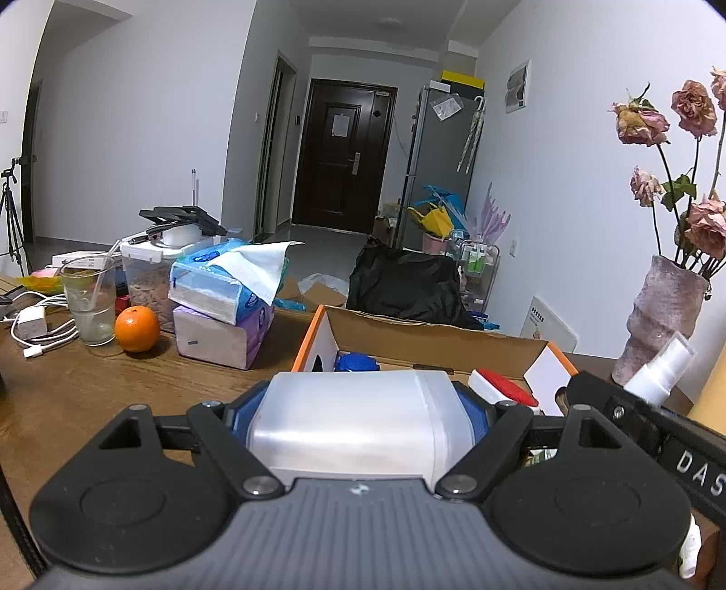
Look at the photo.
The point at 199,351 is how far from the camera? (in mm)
It's 376 mm away.

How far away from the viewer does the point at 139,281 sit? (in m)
0.396 m.

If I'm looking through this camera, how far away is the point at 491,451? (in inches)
It's about 2.8 in away.

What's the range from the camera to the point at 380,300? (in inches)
58.2 in, roughly.

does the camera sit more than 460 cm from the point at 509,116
No

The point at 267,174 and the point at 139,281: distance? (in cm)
It comes to 349.8 cm.

